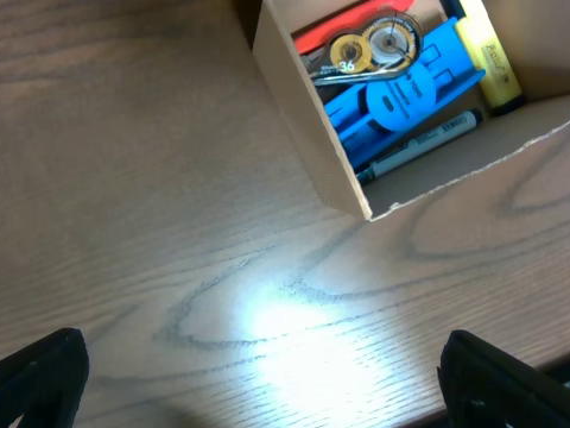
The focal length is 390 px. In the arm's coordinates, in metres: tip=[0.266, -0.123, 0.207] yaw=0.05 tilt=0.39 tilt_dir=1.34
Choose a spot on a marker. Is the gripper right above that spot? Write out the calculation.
Marker: pixel (467, 120)
Going straight down, the gripper lands at: (229, 233)
Error right in the picture ≈ 0.187 m
Error up in the picture ≈ 0.092 m
Picture right, in the arm's axes = (cos(yaw), sin(yaw)) = (cos(0.05), sin(0.05)) = (0.999, 0.050)
Picture up, in the arm's axes = (-sin(yaw), cos(yaw)) = (-0.050, 0.999)
Move = error right * picture right + error up * picture up = 0.187 * (0.999, 0.050) + 0.092 * (-0.050, 0.999) = (0.182, 0.101) m
Target = tip + move = (0.266, -0.123) + (0.182, 0.101) = (0.448, -0.022) m
Length of the move = sqrt(0.182^2 + 0.101^2) = 0.208 m
Lined up (within 0.02 m)? 0.208 >= 0.02, so no
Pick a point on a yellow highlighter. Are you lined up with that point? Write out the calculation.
Yellow highlighter: pixel (501, 88)
Going straight down, the gripper lands at: (229, 233)
Error right in the picture ≈ 0.210 m
Error up in the picture ≈ 0.117 m
Picture right, in the arm's axes = (cos(yaw), sin(yaw)) = (cos(0.05), sin(0.05)) = (0.999, 0.050)
Picture up, in the arm's axes = (-sin(yaw), cos(yaw)) = (-0.050, 0.999)
Move = error right * picture right + error up * picture up = 0.210 * (0.999, 0.050) + 0.117 * (-0.050, 0.999) = (0.204, 0.127) m
Target = tip + move = (0.266, -0.123) + (0.204, 0.127) = (0.470, 0.004) m
Length of the move = sqrt(0.204^2 + 0.127^2) = 0.240 m
Lined up (within 0.02 m)? 0.240 >= 0.02, so no
